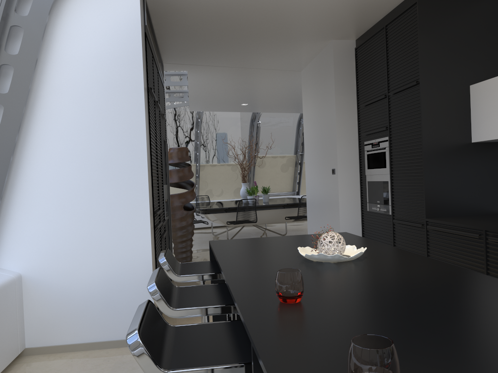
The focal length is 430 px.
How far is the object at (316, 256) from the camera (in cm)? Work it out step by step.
Endpoints: (298, 251), (366, 248)
Real span: about 34.9 cm
Apparent span = sqrt((366 - 298)^2 + (251 - 248)^2) = 68 px
Depth = focal length * real span / apparent span = 430 * 34.9 / 68 = 220.7 cm
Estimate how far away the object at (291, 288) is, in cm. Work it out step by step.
Endpoints: (289, 268), (289, 303)
Real span: about 11.9 cm
Apparent span = 303 - 268 = 35 px
Depth = focal length * real span / apparent span = 430 * 11.9 / 35 = 146.2 cm
